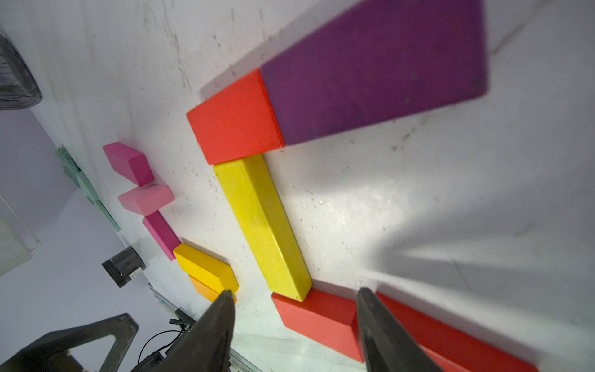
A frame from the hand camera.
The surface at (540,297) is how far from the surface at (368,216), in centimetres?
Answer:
5.9 centimetres
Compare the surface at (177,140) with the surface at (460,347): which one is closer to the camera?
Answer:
The surface at (460,347)
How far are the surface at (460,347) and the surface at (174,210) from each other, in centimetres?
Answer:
24.6 centimetres
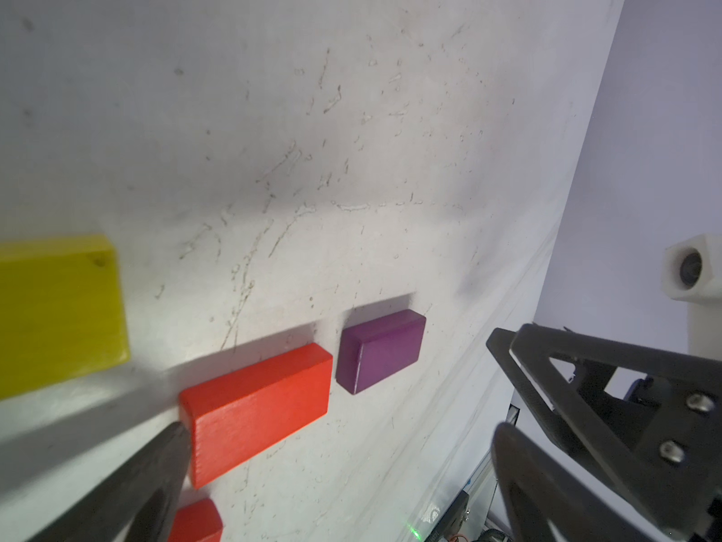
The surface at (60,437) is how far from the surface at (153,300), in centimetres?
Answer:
4.2 centimetres
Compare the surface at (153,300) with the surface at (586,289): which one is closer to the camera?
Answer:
The surface at (153,300)
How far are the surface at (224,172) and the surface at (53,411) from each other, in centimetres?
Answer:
7.7 centimetres
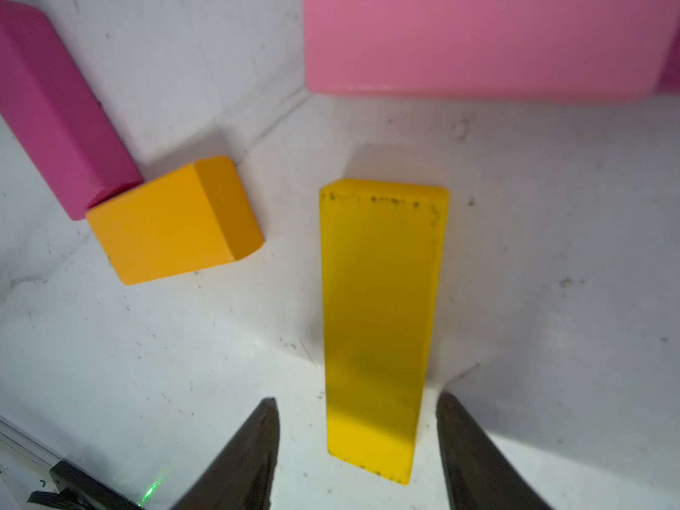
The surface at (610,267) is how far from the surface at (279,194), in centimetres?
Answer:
8.8 centimetres
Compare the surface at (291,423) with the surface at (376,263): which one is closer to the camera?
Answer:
The surface at (376,263)
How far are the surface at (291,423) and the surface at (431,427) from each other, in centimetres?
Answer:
6.4 centimetres
